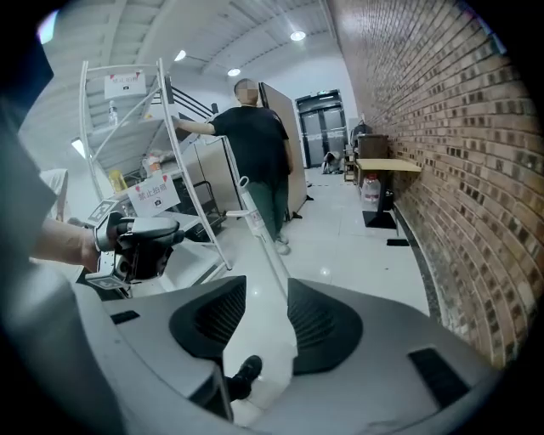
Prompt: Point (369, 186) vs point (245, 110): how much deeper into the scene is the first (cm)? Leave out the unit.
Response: 60.4

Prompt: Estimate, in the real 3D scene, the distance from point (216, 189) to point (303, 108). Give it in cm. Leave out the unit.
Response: 530.1

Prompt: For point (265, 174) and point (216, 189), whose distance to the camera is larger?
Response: point (216, 189)

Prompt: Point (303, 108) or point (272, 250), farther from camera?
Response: point (303, 108)

